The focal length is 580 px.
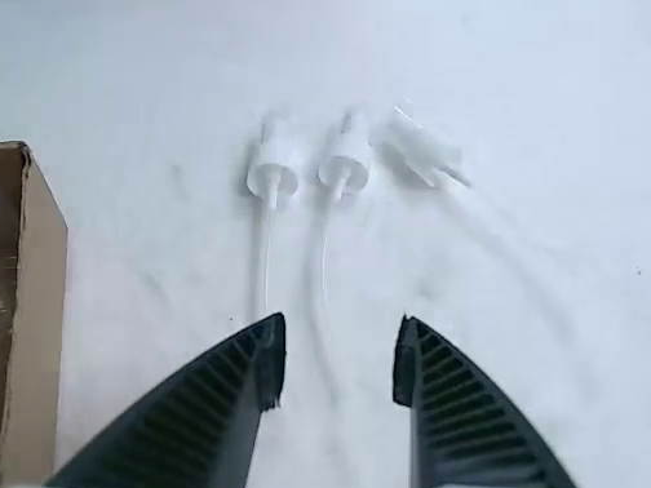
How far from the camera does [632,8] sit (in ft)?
1.300

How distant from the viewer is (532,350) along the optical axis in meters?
0.239

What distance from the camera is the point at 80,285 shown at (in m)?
0.247

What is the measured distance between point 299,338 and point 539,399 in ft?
0.317

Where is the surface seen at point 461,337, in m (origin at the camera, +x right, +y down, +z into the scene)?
(0.056, 0.039, 0.241)

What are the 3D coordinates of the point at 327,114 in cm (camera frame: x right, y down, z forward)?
(0.1, -7.1, 31.8)

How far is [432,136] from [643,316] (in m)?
0.129

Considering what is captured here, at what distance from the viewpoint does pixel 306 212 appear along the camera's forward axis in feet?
0.908

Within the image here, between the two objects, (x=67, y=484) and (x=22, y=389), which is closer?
(x=67, y=484)

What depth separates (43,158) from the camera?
0.289 m

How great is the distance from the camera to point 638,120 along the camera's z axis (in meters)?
0.326

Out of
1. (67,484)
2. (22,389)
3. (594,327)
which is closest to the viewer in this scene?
(67,484)

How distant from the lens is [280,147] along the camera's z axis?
0.936 feet

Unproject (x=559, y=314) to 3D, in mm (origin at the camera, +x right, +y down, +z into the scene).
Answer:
(100, 30, 249)

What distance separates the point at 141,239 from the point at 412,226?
125 millimetres

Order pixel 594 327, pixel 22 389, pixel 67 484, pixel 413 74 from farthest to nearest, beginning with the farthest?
pixel 413 74 → pixel 594 327 → pixel 22 389 → pixel 67 484

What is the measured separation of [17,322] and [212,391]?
0.347 ft

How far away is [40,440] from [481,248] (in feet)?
0.632

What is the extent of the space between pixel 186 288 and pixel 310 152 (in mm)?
98

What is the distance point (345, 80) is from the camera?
33.6 cm

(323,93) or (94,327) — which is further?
(323,93)

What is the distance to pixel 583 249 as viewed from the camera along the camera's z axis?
27.1cm

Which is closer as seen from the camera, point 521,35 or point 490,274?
point 490,274
